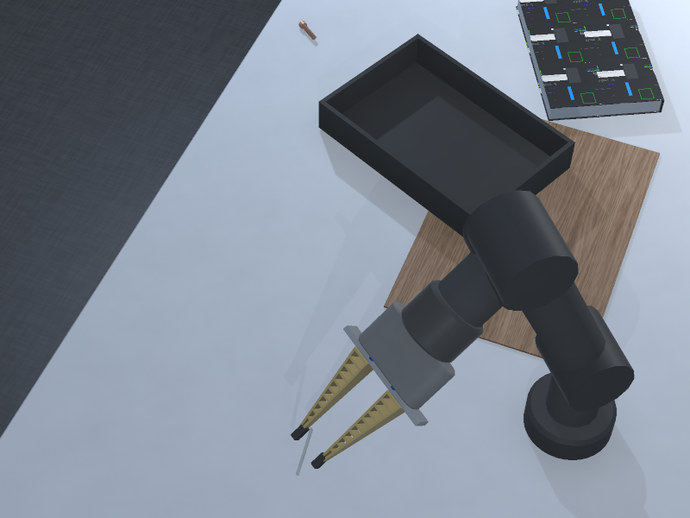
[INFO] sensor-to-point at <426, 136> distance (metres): 1.76
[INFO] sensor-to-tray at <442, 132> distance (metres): 1.76
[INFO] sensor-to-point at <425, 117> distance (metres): 1.78
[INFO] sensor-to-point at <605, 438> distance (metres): 1.48
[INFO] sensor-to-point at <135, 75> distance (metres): 2.83
